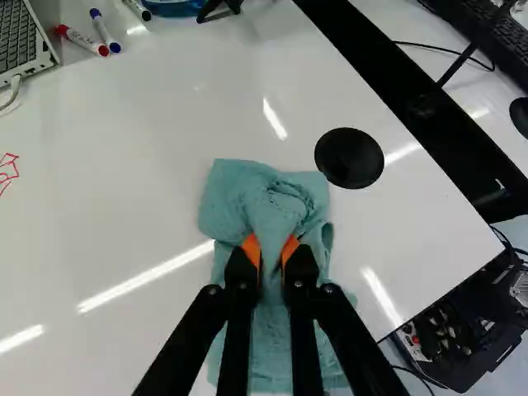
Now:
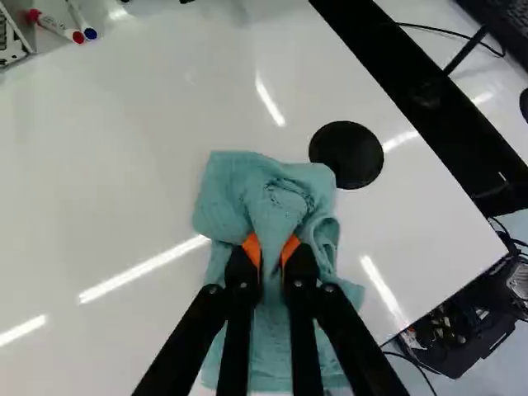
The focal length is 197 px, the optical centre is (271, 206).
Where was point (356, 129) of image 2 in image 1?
[359, 135]
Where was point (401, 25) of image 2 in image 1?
[397, 44]
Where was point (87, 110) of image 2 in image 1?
[109, 115]
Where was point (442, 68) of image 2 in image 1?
[436, 81]
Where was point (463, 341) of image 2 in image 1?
[468, 352]
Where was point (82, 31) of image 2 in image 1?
[108, 45]
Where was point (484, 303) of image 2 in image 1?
[488, 313]
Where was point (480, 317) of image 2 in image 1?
[485, 328]
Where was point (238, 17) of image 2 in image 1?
[249, 36]
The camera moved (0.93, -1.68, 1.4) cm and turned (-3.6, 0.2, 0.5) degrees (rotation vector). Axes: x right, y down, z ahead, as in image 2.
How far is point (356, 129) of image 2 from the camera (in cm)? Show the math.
Same point in image 1: (359, 135)
Lens distortion: small
Corrected for the turn = (359, 135) rotated by (3.6, -0.2, -0.5) degrees = (360, 120)
Disparity in y = 120 - 129 = -9 px, too small to triangulate
Estimated depth ≈ 24.5 cm
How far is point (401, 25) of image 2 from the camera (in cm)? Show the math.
Same point in image 1: (397, 44)
Lens distortion: too large to triangulate
Estimated depth ≈ 28.2 cm
